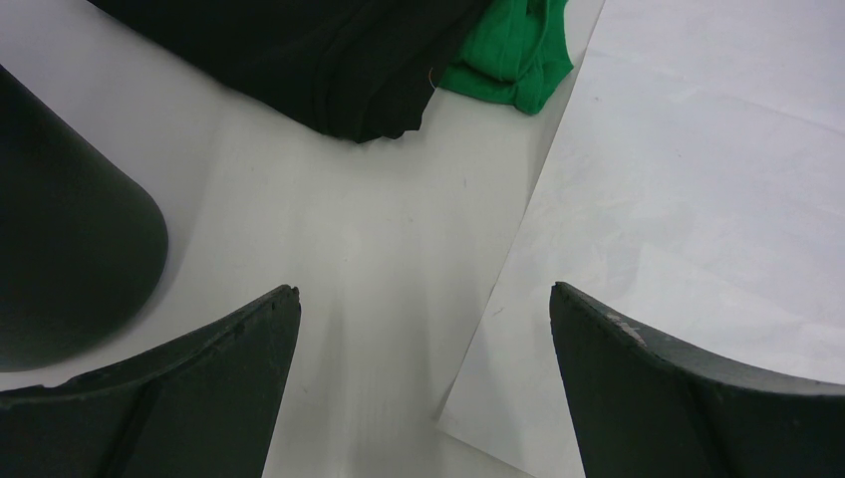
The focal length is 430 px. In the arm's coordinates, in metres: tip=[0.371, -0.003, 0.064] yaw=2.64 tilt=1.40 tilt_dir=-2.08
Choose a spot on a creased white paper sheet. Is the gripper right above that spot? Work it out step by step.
Creased white paper sheet: pixel (685, 219)
Spot straight below the gripper: (423, 337)
Gap right in the image ≈ 0.138 m
Gap up in the image ≈ 0.062 m
Image right, in the arm's axes = (cos(yaw), sin(yaw)) = (cos(2.64), sin(2.64)) = (-0.877, 0.481)
Image up, in the arm's axes = (-sin(yaw), cos(yaw)) = (-0.481, -0.877)
Move = gap right × image right + gap up × image up = 0.138 × (-0.877, 0.481) + 0.062 × (-0.481, -0.877) = (-0.151, 0.012) m
New position = tip + move = (0.371, -0.003) + (-0.151, 0.012) = (0.220, 0.009) m
Length of the move = √((-0.151)² + 0.012²) = 0.151 m
Lined up (within 0.02 m)? 0.151 ≥ 0.02, so no
